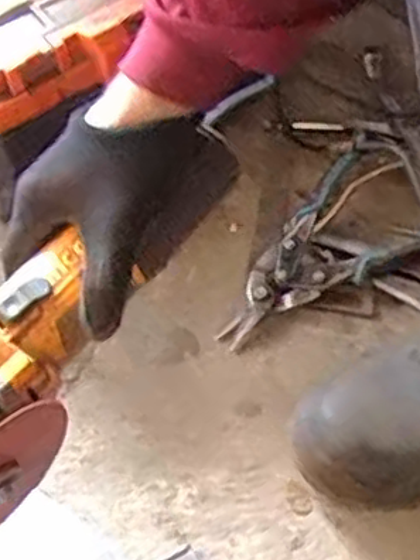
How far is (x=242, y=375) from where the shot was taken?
709 mm

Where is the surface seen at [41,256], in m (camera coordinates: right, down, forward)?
(-0.100, -0.014, 0.475)

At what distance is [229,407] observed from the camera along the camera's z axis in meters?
0.694

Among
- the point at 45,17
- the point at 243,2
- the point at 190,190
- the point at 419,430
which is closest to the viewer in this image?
the point at 243,2

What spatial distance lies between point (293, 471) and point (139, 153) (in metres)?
0.324

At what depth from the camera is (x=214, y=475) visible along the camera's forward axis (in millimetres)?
663

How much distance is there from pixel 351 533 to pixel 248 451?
0.307ft

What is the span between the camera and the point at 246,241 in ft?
2.583

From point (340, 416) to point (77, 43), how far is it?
364 mm

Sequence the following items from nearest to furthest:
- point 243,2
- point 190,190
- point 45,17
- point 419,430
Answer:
1. point 243,2
2. point 190,190
3. point 419,430
4. point 45,17

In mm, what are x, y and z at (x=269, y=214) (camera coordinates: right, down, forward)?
(58, -66, 804)

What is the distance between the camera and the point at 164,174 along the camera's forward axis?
452mm

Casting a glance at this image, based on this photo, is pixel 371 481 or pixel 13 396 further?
pixel 371 481

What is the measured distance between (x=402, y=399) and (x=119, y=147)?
11.87 inches

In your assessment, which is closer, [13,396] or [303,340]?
[13,396]

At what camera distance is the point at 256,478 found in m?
0.662

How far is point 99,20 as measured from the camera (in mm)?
671

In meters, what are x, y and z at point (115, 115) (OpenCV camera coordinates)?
(-0.054, -0.094, 0.452)

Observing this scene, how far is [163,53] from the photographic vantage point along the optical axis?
1.440ft

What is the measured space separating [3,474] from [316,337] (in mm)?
357

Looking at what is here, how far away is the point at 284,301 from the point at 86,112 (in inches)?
12.42

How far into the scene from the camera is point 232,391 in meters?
0.702
